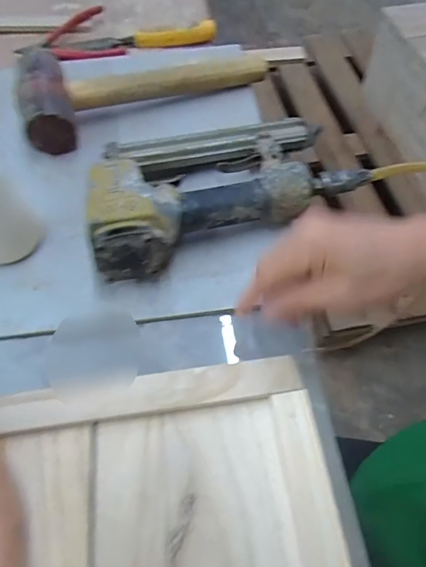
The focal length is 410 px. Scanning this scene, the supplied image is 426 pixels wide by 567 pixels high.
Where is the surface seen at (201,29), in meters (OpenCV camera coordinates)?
(-0.016, -0.350, 0.562)

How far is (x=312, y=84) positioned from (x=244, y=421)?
1.323m

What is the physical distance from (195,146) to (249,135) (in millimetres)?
57

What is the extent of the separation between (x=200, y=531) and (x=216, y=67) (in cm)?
45.3

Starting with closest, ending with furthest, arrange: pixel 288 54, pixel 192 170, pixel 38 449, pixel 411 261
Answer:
pixel 411 261 < pixel 38 449 < pixel 192 170 < pixel 288 54

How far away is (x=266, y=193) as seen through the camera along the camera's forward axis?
0.354 metres

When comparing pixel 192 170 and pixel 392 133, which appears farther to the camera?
pixel 392 133

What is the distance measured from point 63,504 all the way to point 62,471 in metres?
0.020

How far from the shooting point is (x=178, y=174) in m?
0.420

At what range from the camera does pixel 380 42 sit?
1044mm

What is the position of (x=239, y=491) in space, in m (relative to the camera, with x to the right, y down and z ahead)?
(0.018, 0.138, 0.277)

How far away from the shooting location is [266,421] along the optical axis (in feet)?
0.968

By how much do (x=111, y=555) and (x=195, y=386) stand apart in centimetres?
11.5

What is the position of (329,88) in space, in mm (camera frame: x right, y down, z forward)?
(387, -647, 1359)

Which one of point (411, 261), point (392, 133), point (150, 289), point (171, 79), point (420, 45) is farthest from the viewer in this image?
point (392, 133)

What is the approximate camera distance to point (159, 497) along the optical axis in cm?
27.4

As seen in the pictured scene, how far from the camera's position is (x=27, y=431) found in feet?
0.958

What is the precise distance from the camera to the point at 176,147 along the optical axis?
0.410 m

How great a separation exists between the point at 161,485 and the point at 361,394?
0.802 m

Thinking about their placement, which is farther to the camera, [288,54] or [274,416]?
[288,54]

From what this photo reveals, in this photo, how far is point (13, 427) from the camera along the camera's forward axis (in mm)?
293

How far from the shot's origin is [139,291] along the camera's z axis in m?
0.361

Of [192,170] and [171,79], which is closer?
[192,170]
